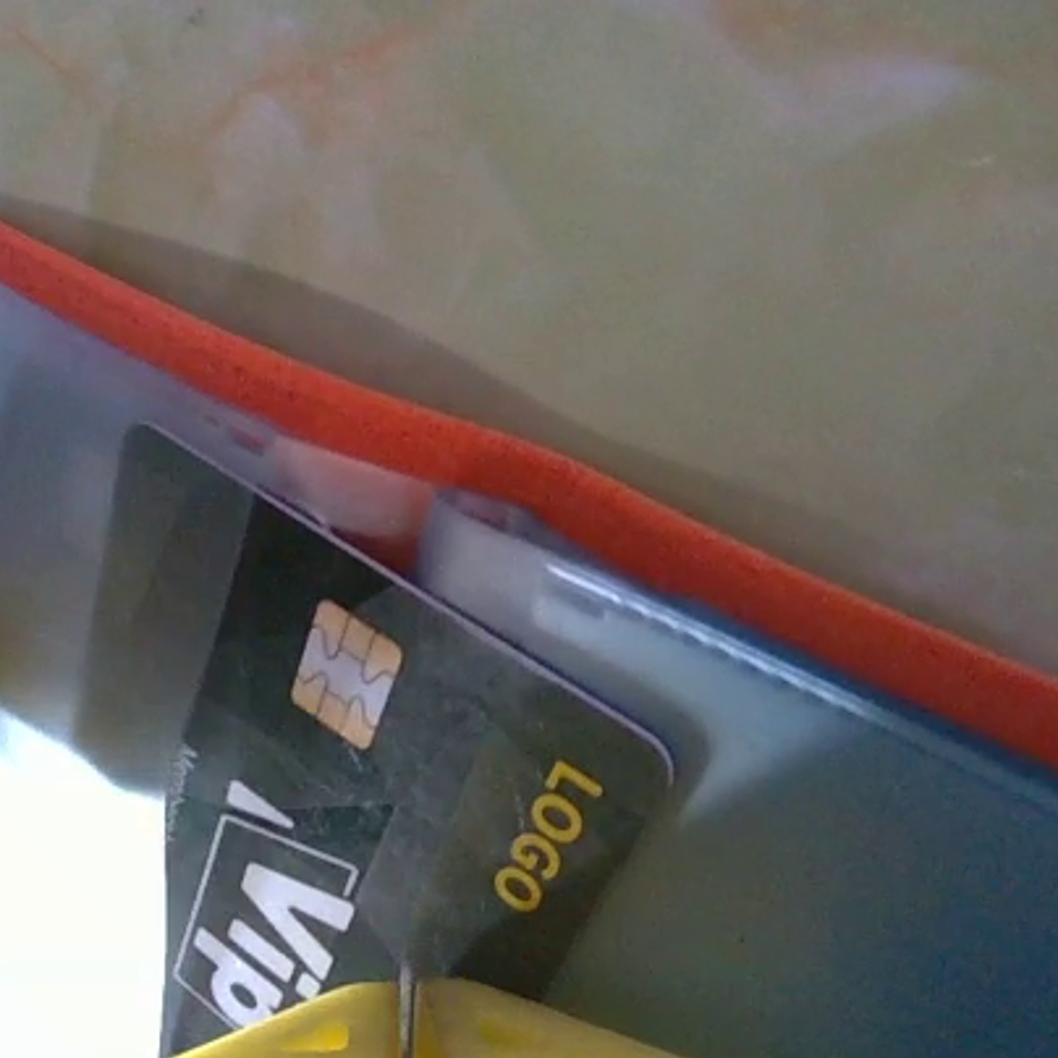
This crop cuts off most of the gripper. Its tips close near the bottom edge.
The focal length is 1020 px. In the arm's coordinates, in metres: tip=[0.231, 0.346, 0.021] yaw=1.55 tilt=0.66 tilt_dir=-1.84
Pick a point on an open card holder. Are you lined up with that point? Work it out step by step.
Open card holder: pixel (813, 865)
Where the gripper would land if lowered straight down: (441, 1007)
Gap right in the picture ≈ 0.032 m
Gap up in the picture ≈ 0.024 m
Picture right, in the arm's axes = (cos(yaw), sin(yaw)) = (cos(1.55), sin(1.55)) = (0.021, 1.000)
Picture up, in the arm's axes = (-sin(yaw), cos(yaw)) = (-1.000, 0.021)
Move = gap right × picture right + gap up × picture up = 0.032 × (0.021, 1.000) + 0.024 × (-1.000, 0.021) = (-0.023, 0.033) m
New position = tip + move = (0.231, 0.346) + (-0.023, 0.033) = (0.208, 0.379) m
Distance to move = √((-0.023)² + 0.033²) = 0.040 m
Lined up (within 0.02 m)? 0.040 ≥ 0.02, so no
